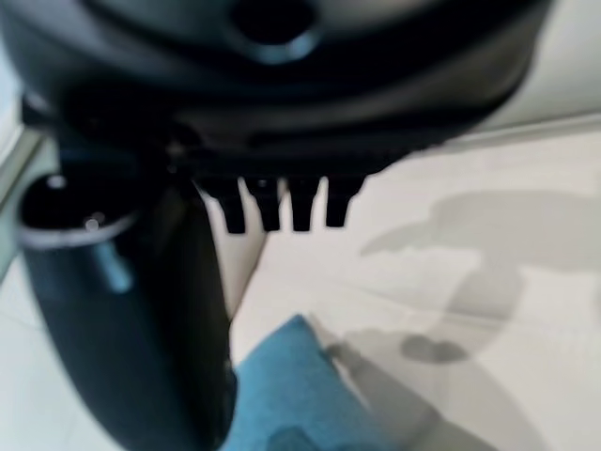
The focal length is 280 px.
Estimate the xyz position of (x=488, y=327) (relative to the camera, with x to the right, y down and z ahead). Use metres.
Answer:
(0.163, 0.079, 0.244)

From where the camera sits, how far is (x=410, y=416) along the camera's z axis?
260mm

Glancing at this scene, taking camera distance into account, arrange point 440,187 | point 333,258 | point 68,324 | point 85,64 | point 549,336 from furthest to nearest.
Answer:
point 333,258 → point 440,187 → point 549,336 → point 68,324 → point 85,64

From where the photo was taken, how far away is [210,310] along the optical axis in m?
0.090

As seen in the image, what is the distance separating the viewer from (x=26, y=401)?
0.407 m

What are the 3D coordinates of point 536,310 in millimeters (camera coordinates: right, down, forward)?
(189, 59, 224)

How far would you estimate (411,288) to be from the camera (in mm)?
307

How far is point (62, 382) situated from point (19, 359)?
7.2 centimetres

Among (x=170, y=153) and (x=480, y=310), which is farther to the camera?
(x=480, y=310)

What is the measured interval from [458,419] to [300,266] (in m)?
0.278

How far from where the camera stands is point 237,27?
0.043m

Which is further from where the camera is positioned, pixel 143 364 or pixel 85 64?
pixel 143 364

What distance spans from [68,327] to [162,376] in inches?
1.07

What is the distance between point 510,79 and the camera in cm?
5.7

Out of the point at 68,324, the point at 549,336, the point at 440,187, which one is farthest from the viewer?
the point at 440,187

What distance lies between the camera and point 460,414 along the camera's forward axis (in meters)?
0.235

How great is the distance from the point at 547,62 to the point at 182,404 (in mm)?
311

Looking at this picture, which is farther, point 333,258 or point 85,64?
point 333,258

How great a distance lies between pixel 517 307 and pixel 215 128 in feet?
0.910

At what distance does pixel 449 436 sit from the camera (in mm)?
234

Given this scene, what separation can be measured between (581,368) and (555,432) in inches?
1.87

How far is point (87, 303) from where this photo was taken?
0.065m

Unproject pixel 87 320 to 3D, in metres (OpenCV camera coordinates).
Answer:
(-0.051, 0.020, 0.068)
